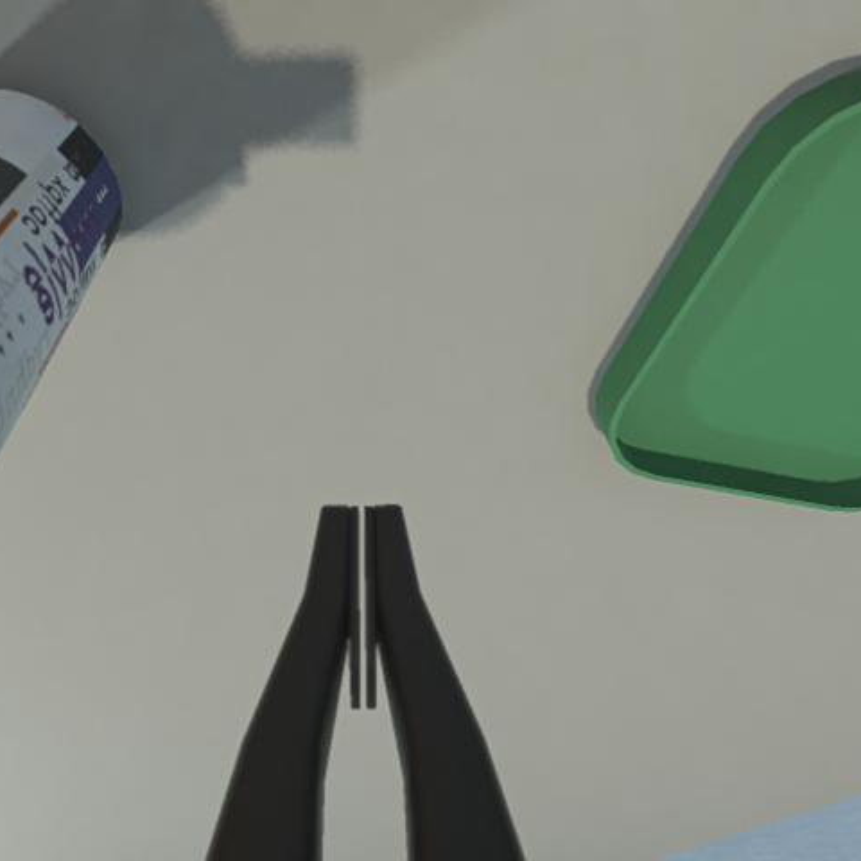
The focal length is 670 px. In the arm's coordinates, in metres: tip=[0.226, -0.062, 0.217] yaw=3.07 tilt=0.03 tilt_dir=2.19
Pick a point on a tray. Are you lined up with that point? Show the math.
Tray: at (800, 313)
Going straight down, the gripper lands at: (351, 234)
Gap right in the picture ~ 0.154 m
Gap up in the picture ~ -0.031 m
Picture right, in the arm's axes = (cos(yaw), sin(yaw)) = (cos(3.07), sin(3.07)) = (-0.997, 0.072)
Picture up, in the arm's axes = (-sin(yaw), cos(yaw)) = (-0.072, -0.997)
Move = gap right * picture right + gap up * picture up = 0.154 * (-0.997, 0.072) + (-0.031) * (-0.072, -0.997) = (-0.151, 0.042) m
New position = tip + move = (0.226, -0.062) + (-0.151, 0.042) = (0.075, -0.020) m
Distance to move = sqrt((-0.151)**2 + 0.042**2) = 0.157 m
Lined up (within 0.02 m)? 0.157 >= 0.02, so no
